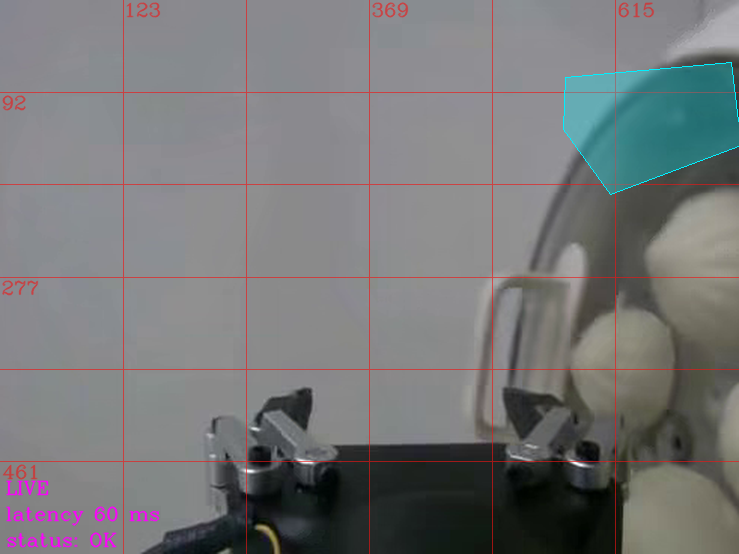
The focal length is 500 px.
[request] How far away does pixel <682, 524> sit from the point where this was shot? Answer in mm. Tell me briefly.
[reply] Along the camera's viewing axis, pixel <682, 524> is 225 millimeters out.
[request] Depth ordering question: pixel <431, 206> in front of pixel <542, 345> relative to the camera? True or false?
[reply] False
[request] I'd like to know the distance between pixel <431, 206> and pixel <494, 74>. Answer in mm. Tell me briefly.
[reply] The distance of pixel <431, 206> from pixel <494, 74> is about 175 millimeters.
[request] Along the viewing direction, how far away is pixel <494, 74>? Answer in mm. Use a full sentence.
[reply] From the viewpoint of this photo, pixel <494, 74> is 582 millimeters away.
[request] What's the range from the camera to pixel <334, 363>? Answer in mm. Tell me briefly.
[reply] Along the camera's viewing axis, pixel <334, 363> is 577 millimeters out.
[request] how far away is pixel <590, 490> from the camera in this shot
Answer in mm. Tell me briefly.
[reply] Judging by eye, pixel <590, 490> is 148 millimeters from the camera.
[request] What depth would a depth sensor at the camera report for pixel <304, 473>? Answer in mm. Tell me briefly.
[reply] The distance between the lens and pixel <304, 473> is 153 millimeters.
